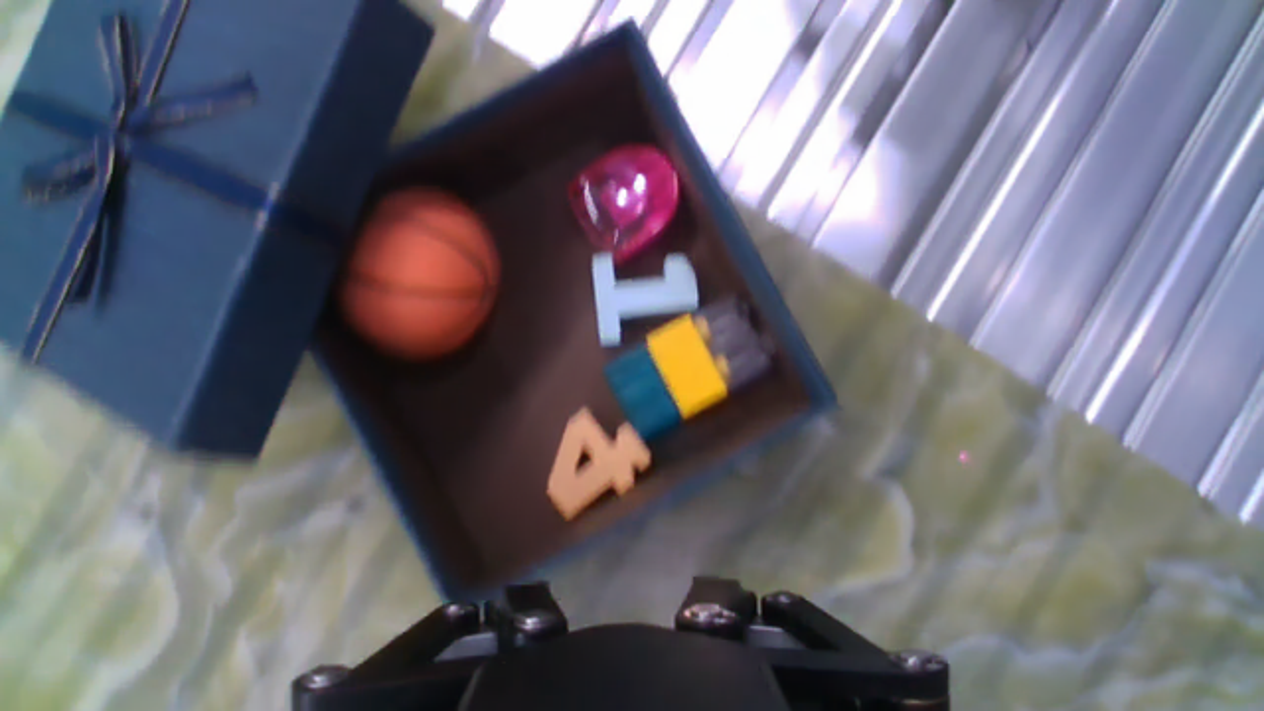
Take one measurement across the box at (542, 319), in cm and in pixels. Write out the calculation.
Physical size ~ 15.0 cm
Edges: (356, 420), (734, 216)
Apparent size = sqrt((734 - 356)**2 + (420 - 216)**2) = 430 px
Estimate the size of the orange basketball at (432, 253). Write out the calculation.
Physical size ~ 5.9 cm
Edges: (393, 352), (455, 198)
Apparent size = sqrt((455 - 393)**2 + (352 - 198)**2) = 166 px
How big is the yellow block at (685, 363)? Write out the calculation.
Physical size ~ 3.5 cm
Edges: (666, 324), (707, 407)
Apparent size = sqrt((707 - 666)**2 + (407 - 324)**2) = 93 px
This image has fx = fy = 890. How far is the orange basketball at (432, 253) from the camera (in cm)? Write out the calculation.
Depth = focal length * physical size / apparent size = 890 * 5.9 / 166 = 31.6 cm
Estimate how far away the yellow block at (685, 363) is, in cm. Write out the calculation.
Depth = focal length * physical size / apparent size = 890 * 3.5 / 93 = 33.5 cm
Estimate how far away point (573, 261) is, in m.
0.365
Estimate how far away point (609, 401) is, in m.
0.363
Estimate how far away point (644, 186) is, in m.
0.349
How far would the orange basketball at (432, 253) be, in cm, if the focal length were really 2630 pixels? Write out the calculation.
Depth = focal length * physical size / apparent size = 2630 * 5.9 / 166 = 93.5 cm
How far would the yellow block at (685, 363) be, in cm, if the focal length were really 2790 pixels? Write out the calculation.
Depth = focal length * physical size / apparent size = 2790 * 3.5 / 93 = 105.0 cm
